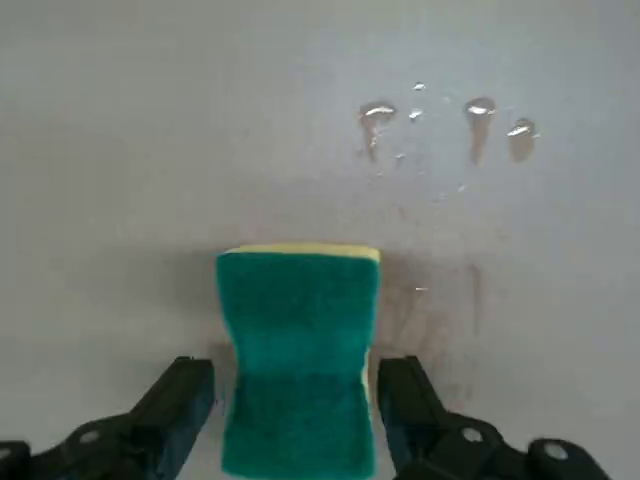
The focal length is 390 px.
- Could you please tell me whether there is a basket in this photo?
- No, there is no basket in view.
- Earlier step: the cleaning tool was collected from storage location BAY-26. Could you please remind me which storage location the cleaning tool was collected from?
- BAY-26
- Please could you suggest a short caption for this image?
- Gripper wiping a stained surface with a sponge
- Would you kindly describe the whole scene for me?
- A green and yellow sponge is held between two black gripper fingers in front of a smooth, pale grey surface. Several brownish liquid drops sit on the surface at the upper right, and there are faint brown smears beside the sponge.
- What distance is the spot at pixel (351, 21) from the camera at? Tell me briefly.
- Approximately 169 millimetres.
